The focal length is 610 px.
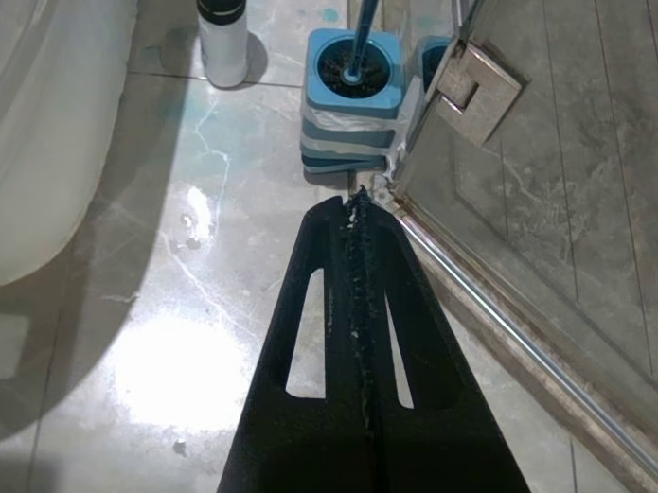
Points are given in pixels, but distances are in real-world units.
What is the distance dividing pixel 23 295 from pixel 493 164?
53.9 centimetres

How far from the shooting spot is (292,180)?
77.3 cm

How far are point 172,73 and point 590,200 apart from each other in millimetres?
553

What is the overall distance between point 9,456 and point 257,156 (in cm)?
45.0

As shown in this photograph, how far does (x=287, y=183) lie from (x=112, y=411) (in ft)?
1.12

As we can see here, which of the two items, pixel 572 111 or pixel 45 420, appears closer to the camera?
pixel 572 111

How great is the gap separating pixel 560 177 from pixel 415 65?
180 millimetres

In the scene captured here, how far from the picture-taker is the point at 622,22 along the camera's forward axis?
1.293ft

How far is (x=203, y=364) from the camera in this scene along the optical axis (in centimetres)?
68.5

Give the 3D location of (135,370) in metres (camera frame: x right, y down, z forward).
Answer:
(-0.222, 0.139, 0.675)

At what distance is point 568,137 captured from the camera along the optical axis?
48.5cm

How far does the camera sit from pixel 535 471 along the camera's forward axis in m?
0.68

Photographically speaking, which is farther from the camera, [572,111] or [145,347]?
[145,347]

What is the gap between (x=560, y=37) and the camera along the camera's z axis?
0.43 metres

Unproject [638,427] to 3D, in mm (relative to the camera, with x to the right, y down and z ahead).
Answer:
(325, 191, 669)

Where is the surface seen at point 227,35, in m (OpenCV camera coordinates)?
(-0.123, -0.249, 0.708)

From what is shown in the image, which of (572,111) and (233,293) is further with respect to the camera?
(233,293)

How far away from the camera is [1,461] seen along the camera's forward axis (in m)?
0.63

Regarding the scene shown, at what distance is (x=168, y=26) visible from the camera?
0.83m

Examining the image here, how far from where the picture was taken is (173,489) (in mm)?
637

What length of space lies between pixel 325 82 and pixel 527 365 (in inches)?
14.85
